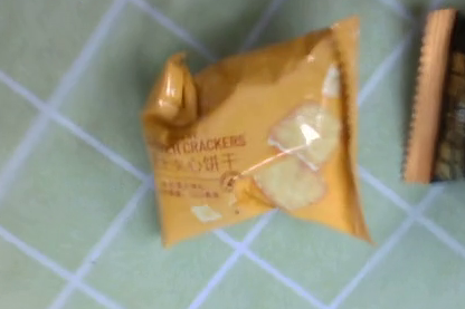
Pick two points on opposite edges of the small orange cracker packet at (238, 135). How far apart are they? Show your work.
Real size ≈ 6.8 cm
Edge pixels: (146, 140), (356, 129)
Apparent size = √((356 − 146)² + (140 − 129)²) = 210 px
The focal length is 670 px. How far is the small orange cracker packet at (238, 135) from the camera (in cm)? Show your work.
Depth = focal length × real size ÷ apparent size = 670 × 6.8 ÷ 210 = 21.7 cm
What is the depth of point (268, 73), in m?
0.210
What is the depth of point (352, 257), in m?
0.244
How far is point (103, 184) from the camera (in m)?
0.242
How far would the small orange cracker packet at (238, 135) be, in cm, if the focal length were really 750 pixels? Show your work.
Depth = focal length × real size ÷ apparent size = 750 × 6.8 ÷ 210 = 24.3 cm
